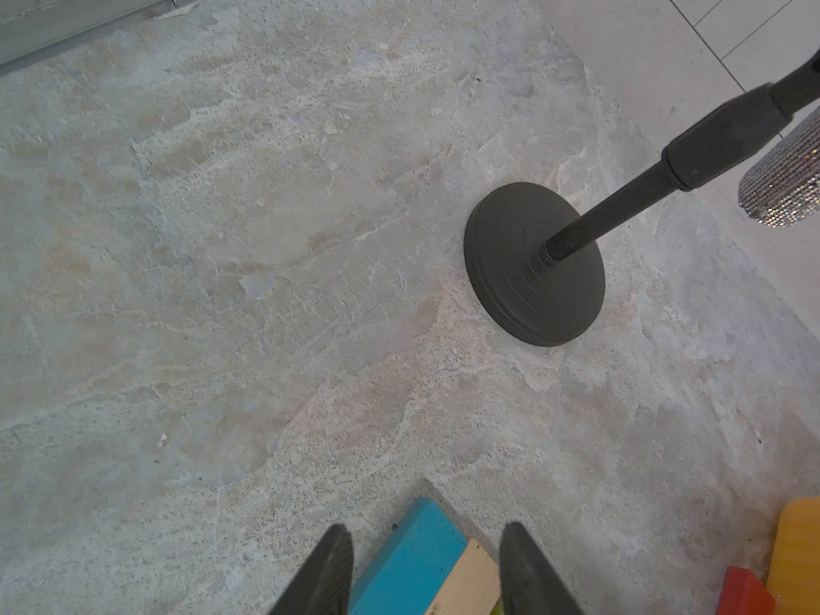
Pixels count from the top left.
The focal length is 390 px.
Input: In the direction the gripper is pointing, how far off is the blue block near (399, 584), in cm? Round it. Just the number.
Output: 4
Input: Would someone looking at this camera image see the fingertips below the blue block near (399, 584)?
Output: no
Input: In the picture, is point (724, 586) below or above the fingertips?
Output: below
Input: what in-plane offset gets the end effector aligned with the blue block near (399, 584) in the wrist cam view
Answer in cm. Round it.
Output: left: 1, down: 9
